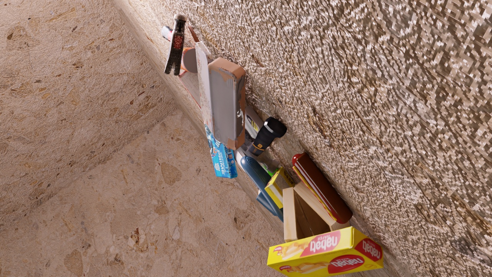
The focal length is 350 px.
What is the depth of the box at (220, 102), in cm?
76.7
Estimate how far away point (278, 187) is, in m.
0.862
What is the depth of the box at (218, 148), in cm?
121.5
